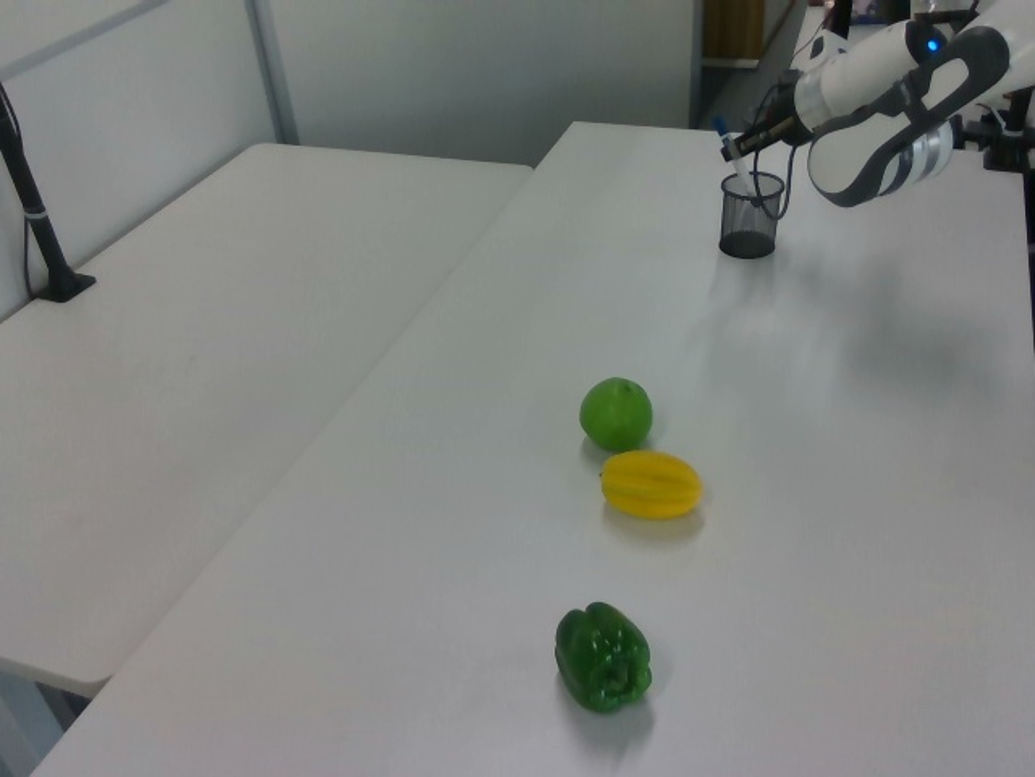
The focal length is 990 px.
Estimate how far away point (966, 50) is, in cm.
96.5
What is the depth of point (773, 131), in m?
1.287
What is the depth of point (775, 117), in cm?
127.6
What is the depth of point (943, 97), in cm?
99.3
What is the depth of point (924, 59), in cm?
108.3
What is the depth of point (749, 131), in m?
1.344
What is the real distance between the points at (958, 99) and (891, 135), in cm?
7.7
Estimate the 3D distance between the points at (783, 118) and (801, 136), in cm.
3.2
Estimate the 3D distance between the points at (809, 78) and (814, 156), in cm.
15.1
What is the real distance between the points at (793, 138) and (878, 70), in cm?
17.4
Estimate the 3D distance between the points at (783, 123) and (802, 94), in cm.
5.4
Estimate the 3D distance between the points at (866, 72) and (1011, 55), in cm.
19.9
